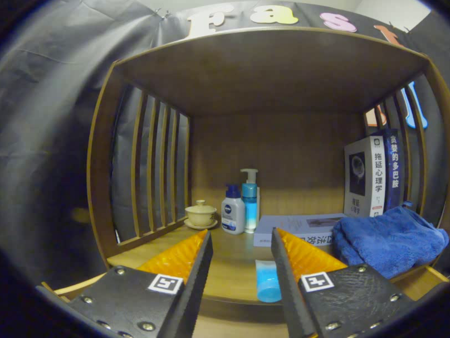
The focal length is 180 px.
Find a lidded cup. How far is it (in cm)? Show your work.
Position in the image: (200, 213)
Edges: (185, 215), (218, 215)
Span in pixels = 218 - 185 = 33 px
Real span ≈ 8.3 cm
Depth = focal length × real span / span in pixels = 180 × 8.3 / 33 = 45.3 cm
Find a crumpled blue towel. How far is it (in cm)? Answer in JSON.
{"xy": [387, 241], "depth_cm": 17.6}
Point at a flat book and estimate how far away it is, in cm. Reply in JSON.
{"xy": [298, 227], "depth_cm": 37.0}
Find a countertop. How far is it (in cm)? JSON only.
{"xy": [228, 266], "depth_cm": 25.6}
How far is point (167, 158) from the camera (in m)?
0.458
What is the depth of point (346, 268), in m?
0.066
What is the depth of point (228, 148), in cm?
55.1
